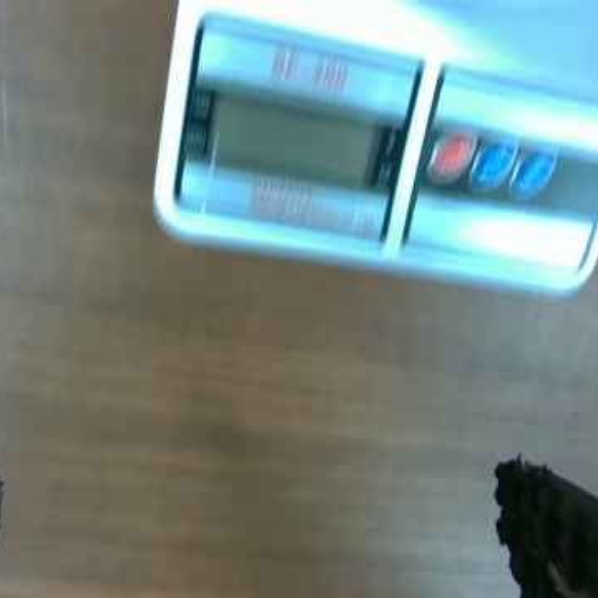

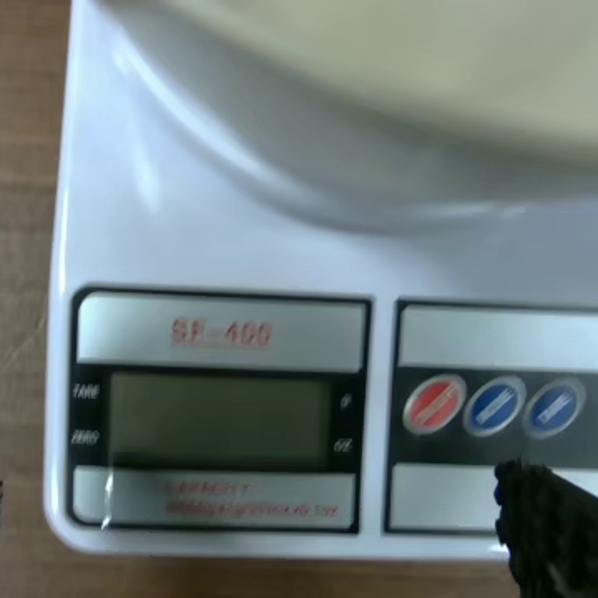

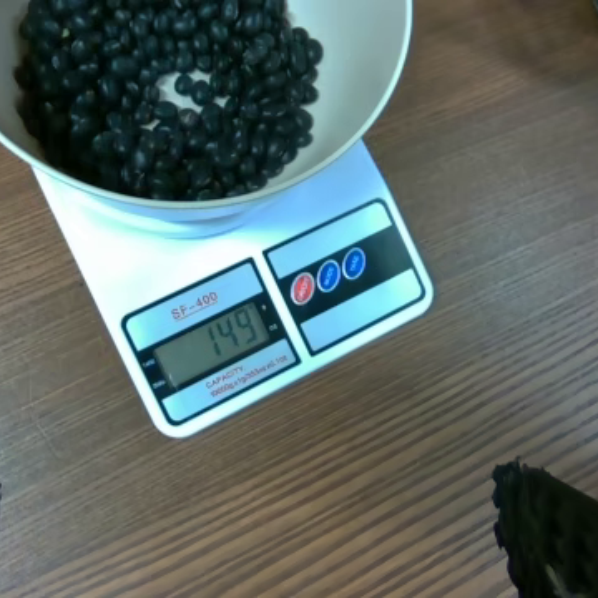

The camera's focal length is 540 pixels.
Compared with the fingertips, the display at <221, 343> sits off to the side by 1.7 cm to the left.
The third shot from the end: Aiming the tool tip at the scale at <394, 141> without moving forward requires 4.2 cm to the right and 4.3 cm up.
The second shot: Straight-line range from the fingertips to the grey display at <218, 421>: 3.0 cm.
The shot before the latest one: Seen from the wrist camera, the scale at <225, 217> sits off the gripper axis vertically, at 3.5 cm up.
